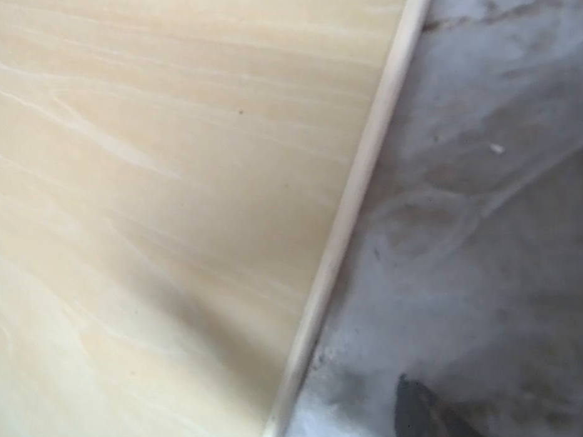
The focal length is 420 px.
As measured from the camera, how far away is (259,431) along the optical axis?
125 mm

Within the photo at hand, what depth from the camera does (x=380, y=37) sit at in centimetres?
10.0

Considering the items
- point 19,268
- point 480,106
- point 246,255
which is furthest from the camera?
point 19,268

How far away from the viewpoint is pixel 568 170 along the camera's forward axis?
9.6cm

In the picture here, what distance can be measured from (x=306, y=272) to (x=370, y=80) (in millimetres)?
47

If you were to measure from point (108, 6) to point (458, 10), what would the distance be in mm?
97

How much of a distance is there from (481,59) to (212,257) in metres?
0.08

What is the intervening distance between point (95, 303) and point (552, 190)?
0.13 metres

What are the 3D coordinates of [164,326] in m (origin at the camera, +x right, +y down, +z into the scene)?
(-0.040, 0.031, 0.130)

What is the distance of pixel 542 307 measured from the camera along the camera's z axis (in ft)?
0.33

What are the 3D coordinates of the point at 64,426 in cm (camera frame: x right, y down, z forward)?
(-8.4, 7.2, 15.0)

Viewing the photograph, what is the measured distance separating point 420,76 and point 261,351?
0.08 meters

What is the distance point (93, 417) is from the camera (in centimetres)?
14.4

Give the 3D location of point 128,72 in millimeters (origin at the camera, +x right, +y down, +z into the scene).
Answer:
(-51, -42, 120)

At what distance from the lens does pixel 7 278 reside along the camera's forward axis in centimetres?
15.0

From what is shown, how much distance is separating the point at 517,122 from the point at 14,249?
163mm

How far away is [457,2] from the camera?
0.10 m

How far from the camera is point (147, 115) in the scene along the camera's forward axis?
0.12 metres

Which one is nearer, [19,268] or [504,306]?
[504,306]

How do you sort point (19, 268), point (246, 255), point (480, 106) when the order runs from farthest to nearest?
1. point (19, 268)
2. point (246, 255)
3. point (480, 106)

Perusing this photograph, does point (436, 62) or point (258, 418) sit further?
point (258, 418)

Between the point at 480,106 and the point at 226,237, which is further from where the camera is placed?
the point at 226,237

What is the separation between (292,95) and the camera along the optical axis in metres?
0.11
